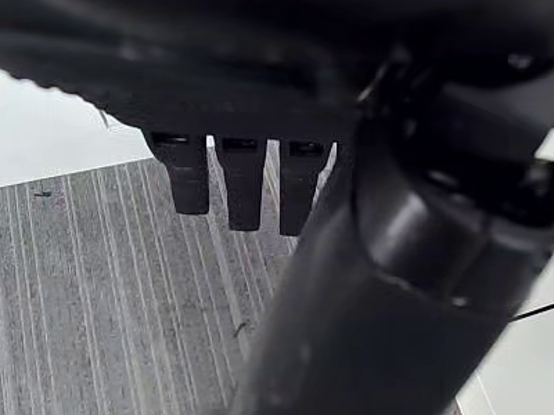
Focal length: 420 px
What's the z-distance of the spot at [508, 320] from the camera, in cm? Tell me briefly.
The spot at [508, 320] sits 5.6 cm from the camera.

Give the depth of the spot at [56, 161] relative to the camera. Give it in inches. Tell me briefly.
The spot at [56, 161] has a depth from the camera of 27.9 in.

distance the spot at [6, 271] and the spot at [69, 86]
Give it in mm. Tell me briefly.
The distance from the spot at [6, 271] to the spot at [69, 86] is 737 mm.

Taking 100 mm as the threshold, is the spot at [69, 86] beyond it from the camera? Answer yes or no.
No

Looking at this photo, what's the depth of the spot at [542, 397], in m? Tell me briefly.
From where the picture was taken, the spot at [542, 397] is about 0.394 m away.

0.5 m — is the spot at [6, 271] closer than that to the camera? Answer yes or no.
No

